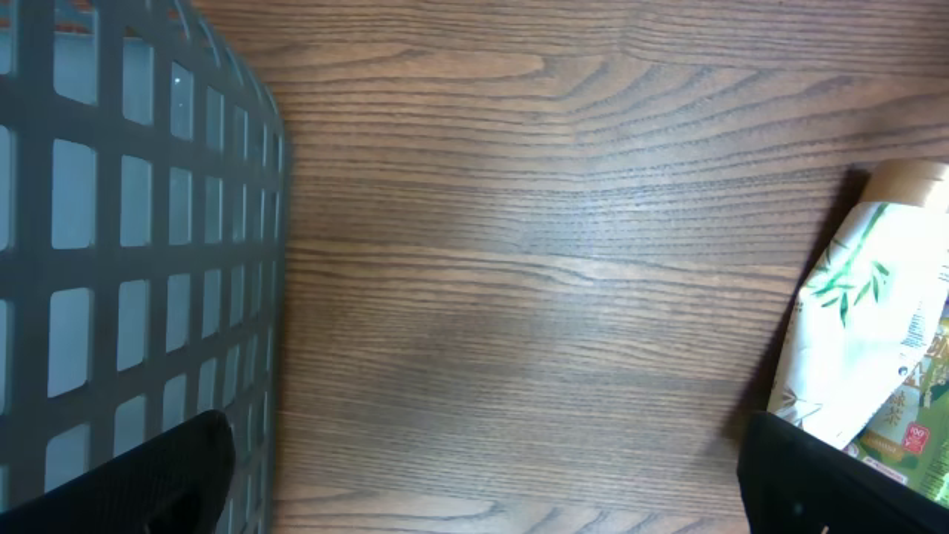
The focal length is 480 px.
Query: The green packet at (x=900, y=445) sideways from the fingers: how far?
Result: 0.236 m right.
Query: In the tool frame, what's the up-or-down component of the offset to the green packet at (x=900, y=445) from the tool axis?
Result: 0.133 m down.
Query: How far does the TCP still need to travel forward to reach the level of the green packet at (x=900, y=445)?
Result: Approximately 0.125 m.
